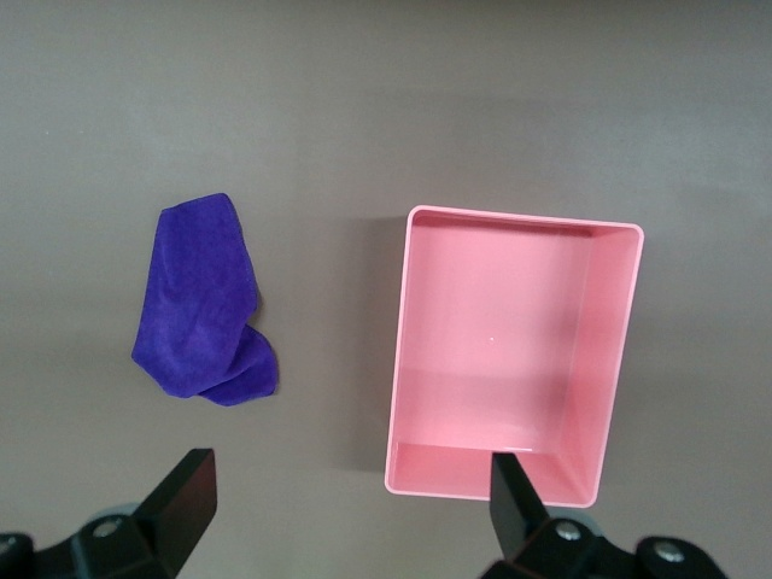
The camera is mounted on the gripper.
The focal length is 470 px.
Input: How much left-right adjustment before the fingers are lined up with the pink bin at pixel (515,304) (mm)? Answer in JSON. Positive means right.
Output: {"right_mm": 172}
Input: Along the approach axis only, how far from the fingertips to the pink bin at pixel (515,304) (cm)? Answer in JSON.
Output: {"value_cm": 41.5}
